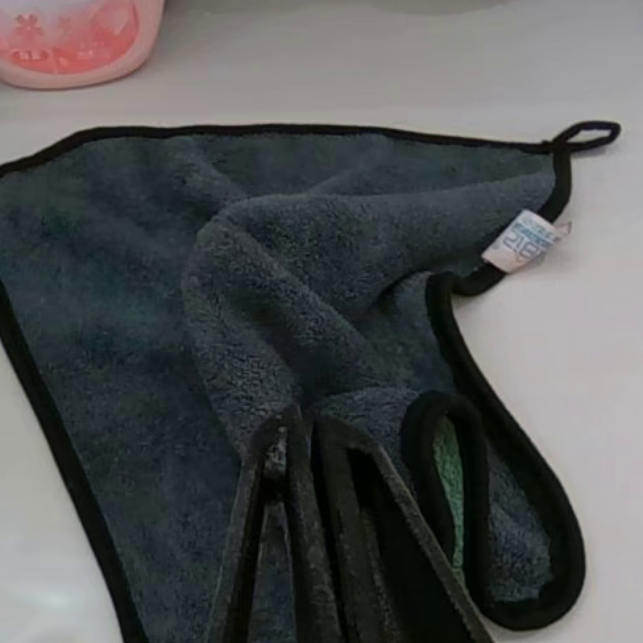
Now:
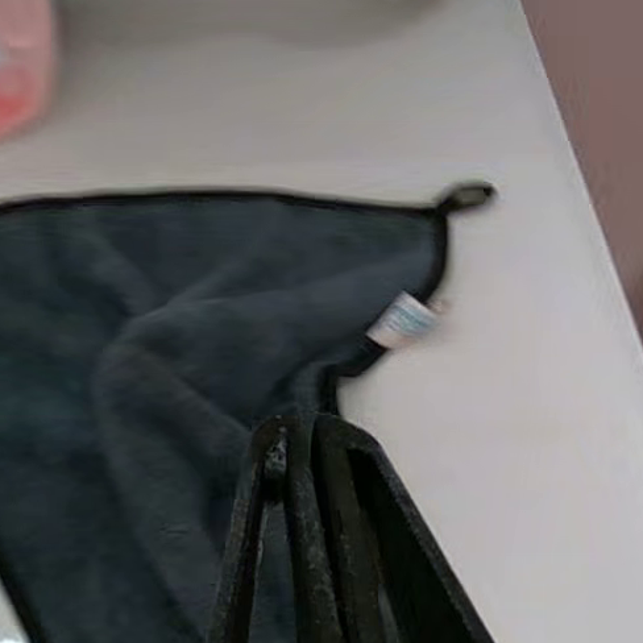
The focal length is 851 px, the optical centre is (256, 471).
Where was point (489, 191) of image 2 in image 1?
[614, 131]
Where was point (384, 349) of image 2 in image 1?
[500, 272]
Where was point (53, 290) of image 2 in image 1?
[146, 205]
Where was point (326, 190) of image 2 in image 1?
[434, 130]
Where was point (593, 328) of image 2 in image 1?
out of view
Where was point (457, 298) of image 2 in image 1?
[581, 229]
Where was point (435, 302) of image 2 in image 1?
[553, 228]
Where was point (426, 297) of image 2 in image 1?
[544, 219]
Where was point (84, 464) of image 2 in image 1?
[167, 365]
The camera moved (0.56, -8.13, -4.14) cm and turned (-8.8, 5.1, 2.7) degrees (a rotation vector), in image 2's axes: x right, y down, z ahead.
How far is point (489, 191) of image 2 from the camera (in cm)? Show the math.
Match in image 1: (614, 131)
Lens distortion: small
Corrected for the turn = (614, 131) rotated by (8.8, -5.1, -2.7) degrees = (532, -33)
Disparity in y = -33 − 191 = -224 px
Pixels from centre = -33 − 471 = -504 px
Depth = (focal length × move down − pixels from centre × move ahead) / disparity = (851 × (-8.13) − (-504) × (-4.14)) / (-224) = (-6918.63 − 2086.56) / (-224) = -9005.19 / (-224) = 40.2 cm
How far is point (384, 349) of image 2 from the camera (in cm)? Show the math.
Match in image 1: (500, 272)
Lens distortion: small
Corrected for the turn = (500, 272) rotated by (8.8, -5.1, -2.7) degrees = (417, 124)
Disparity in y = 124 − 349 = -225 px
Pixels from centre = 124 − 471 = -347 px
Depth = (focal length × move down − pixels from centre × move ahead) / disparity = (851 × (-8.13) − (-347) × (-4.14)) / (-225) = (-6918.63 − 1436.58) / (-225) = -8355.21 / (-225) = 37.1 cm
